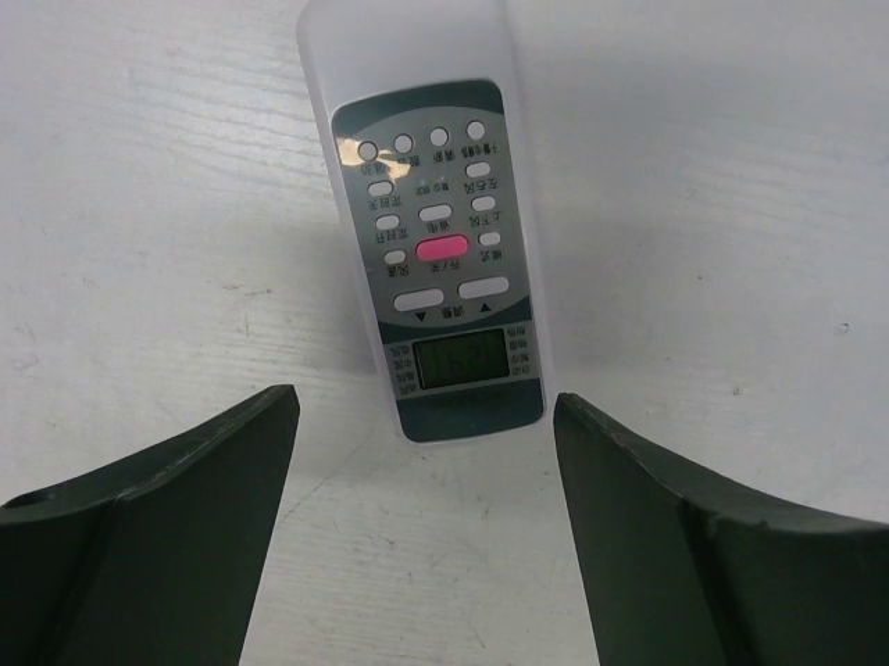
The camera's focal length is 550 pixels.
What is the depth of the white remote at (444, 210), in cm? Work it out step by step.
True span ≈ 5.3 cm
Edge pixels: (347, 225), (529, 197)
Span in pixels = √((529 - 347)² + (225 - 197)²) = 184 px
Depth = focal length · true span / span in pixels = 550 · 5.3 / 184 = 15.8 cm
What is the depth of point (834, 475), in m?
0.197
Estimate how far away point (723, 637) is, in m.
0.064
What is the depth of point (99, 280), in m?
0.175
